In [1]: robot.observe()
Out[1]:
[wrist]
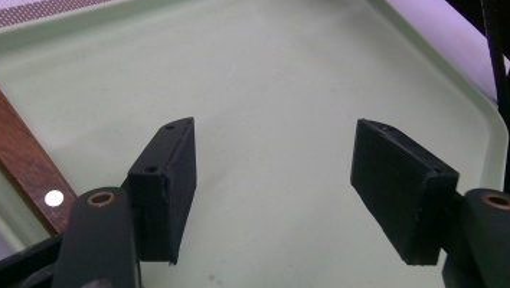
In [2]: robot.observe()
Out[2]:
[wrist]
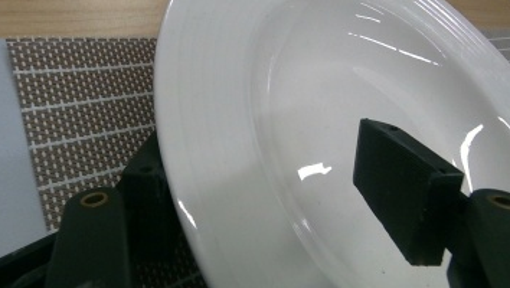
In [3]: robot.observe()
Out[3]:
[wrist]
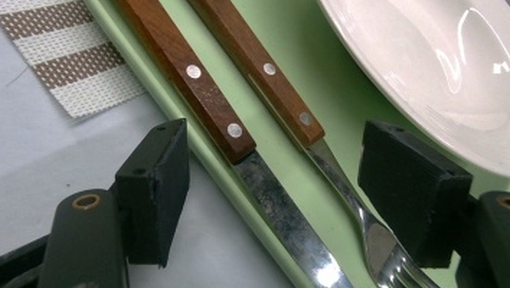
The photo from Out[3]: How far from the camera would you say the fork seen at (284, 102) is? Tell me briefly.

Approximately 134mm.

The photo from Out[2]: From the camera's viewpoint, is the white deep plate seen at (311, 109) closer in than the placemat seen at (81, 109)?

no

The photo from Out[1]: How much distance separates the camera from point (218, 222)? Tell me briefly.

About 144mm from the camera.

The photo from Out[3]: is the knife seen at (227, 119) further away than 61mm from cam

yes

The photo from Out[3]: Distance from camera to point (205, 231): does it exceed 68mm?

yes

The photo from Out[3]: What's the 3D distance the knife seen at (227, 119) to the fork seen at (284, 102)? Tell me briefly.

roughly 31mm

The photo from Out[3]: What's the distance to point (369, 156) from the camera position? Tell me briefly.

Maybe 98mm.

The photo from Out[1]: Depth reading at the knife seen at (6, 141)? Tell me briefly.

About 108mm.

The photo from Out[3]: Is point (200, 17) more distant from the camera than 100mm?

yes

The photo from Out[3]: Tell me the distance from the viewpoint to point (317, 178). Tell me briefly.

Somewhere near 138mm.

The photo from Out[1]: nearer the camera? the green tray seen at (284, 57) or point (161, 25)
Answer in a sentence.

Point (161, 25) is in front.

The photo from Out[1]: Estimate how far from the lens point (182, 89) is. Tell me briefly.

170mm, roughly.

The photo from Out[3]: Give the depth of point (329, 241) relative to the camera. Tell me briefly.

About 127mm from the camera.

